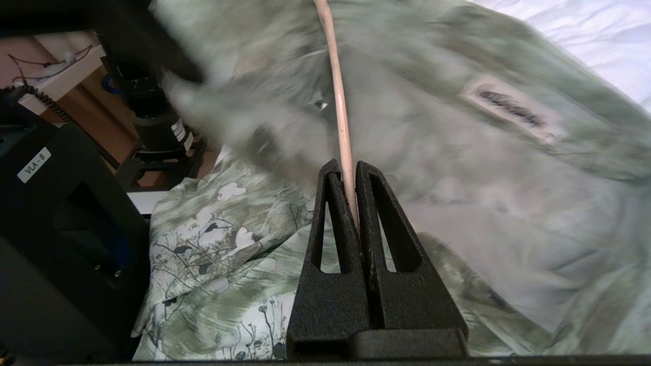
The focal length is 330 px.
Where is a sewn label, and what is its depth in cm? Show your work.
Pixel: (39, 159)
Edge pixels: (20, 179), (48, 151)
Span in the image = √((48 − 20)² + (179 − 151)²) = 40 px
Actual span ≈ 3.3 cm
Depth = focal length × actual span ÷ span in the image = 330 × 3.3 ÷ 40 = 27.2 cm
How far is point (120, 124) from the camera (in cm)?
134.2
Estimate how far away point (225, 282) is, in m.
0.324
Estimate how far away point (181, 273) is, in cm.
35.7
